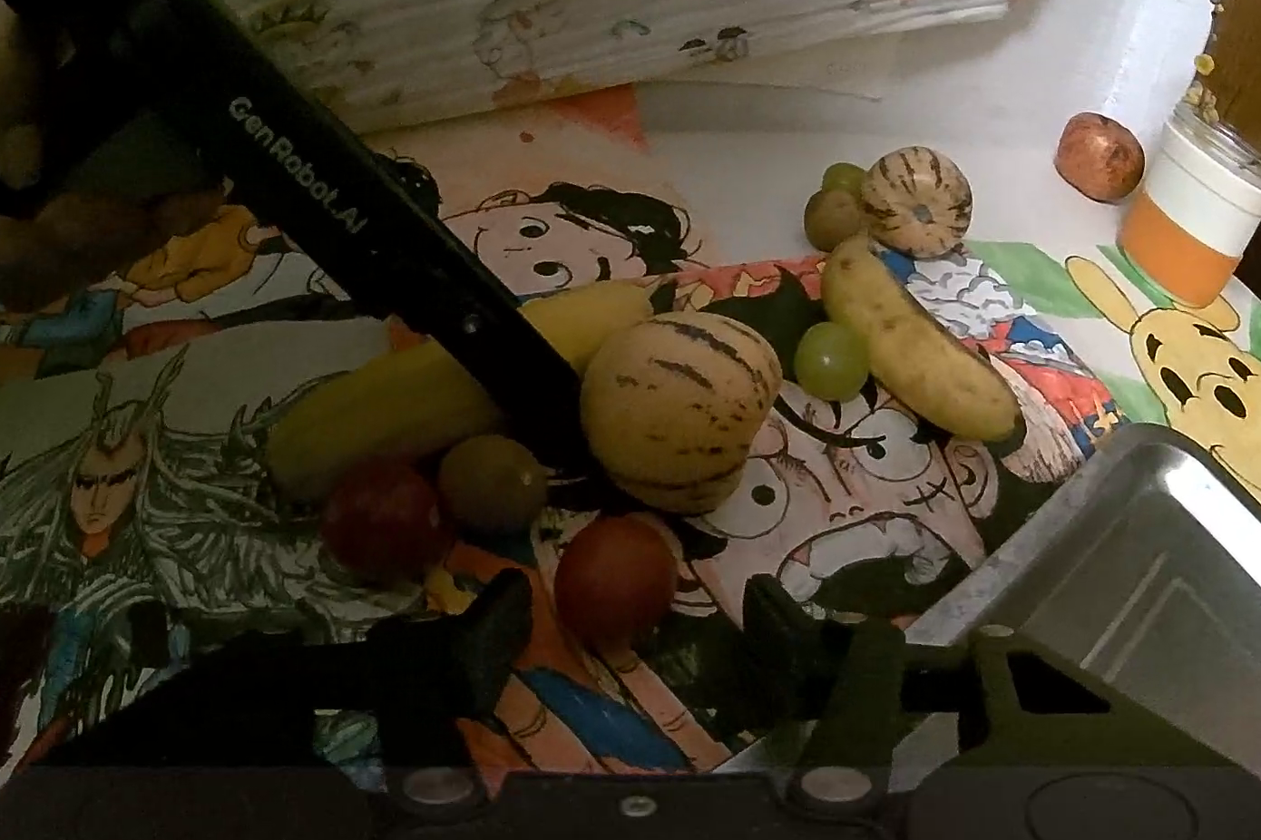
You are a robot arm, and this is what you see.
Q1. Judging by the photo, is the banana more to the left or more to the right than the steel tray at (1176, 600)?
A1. left

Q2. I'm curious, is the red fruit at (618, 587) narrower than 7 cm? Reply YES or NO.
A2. YES

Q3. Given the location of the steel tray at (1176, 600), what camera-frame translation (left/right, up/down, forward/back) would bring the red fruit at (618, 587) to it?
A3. 18.1 cm to the right; 2.1 cm down; 1.6 cm forward

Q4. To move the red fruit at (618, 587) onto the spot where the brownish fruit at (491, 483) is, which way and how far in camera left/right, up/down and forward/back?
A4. 3.1 cm to the left; 2.2 cm up; 1.3 cm forward

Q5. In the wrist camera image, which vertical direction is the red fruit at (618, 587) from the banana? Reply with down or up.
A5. down

